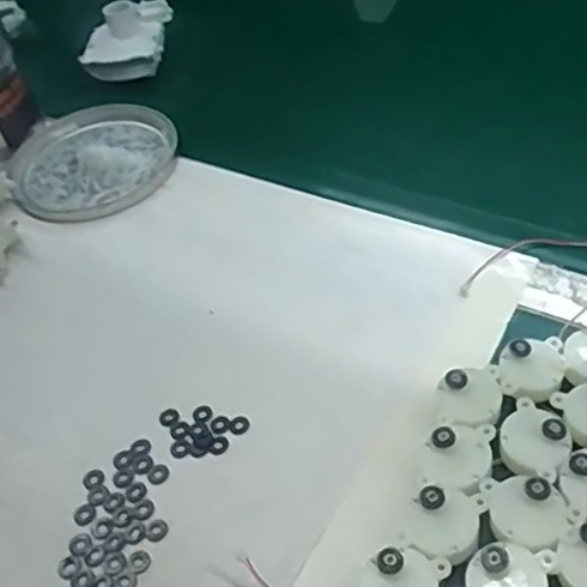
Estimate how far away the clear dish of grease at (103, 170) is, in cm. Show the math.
Edge pixels: (12, 186), (178, 139)
Real size ≈ 13.6 cm
Size in pixels = √((178 − 12)² + (186 − 139)²) = 173 px
Focal length ≈ 720 px
Distance from the camera = focal length × real size / size in pixels = 720 × 13.6 / 173 = 56.6 cm
